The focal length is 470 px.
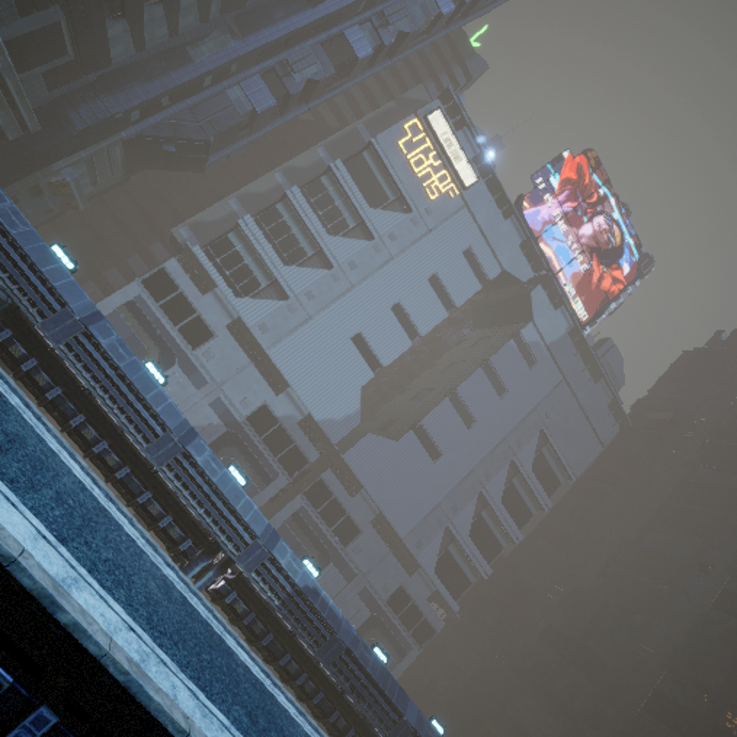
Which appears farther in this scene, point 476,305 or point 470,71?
point 470,71

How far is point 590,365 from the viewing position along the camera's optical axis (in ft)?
216

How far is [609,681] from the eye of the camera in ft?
154

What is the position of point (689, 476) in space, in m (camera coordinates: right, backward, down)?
(42.02, -63.28, 14.27)

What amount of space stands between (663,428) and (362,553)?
4971 cm

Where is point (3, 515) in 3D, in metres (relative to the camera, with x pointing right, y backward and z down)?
(-3.65, -4.41, 1.47)

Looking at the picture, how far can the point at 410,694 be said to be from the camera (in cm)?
5757

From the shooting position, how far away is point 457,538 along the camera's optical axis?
180ft

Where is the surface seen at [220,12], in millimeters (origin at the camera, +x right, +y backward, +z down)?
(-11701, -36596, -27810)

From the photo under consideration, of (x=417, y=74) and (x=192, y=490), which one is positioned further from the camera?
(x=417, y=74)

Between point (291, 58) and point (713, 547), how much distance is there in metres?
67.0

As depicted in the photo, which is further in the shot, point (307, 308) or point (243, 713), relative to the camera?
point (307, 308)

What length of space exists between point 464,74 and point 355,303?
50.6m

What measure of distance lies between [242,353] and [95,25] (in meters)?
26.2

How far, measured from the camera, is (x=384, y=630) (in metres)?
50.6

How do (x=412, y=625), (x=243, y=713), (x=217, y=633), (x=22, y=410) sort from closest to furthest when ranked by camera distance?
(x=243, y=713) < (x=22, y=410) < (x=217, y=633) < (x=412, y=625)

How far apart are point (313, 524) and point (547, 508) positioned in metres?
31.6

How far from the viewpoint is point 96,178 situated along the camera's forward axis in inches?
1584

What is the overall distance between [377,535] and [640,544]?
111ft

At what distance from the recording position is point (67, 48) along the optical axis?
28606mm

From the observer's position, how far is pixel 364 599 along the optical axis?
49735mm

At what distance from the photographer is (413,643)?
2047 inches

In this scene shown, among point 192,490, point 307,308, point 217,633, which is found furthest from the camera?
point 307,308
